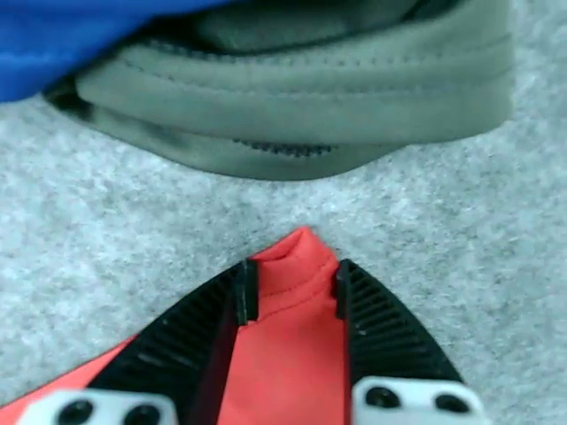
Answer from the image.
[request] i need the depth for pixel (57,336)
Use meters. Round it. Reply in plain English.
[reply] It's 0.12 metres away.
[request] What is the depth value of pixel (530,274)? Use meters. Round it. Reply in plain English.
[reply] It's 0.11 metres away.
[request] Tell me the distance between pixel (216,195) and pixel (452,387). Use meters. Round it. Reply in plain English.
[reply] I get 0.07 metres.
[request] Which is closest to the camera between pixel (97,293) and pixel (213,92)? Reply in plain English.
[reply] Pixel (213,92) is closer to the camera.
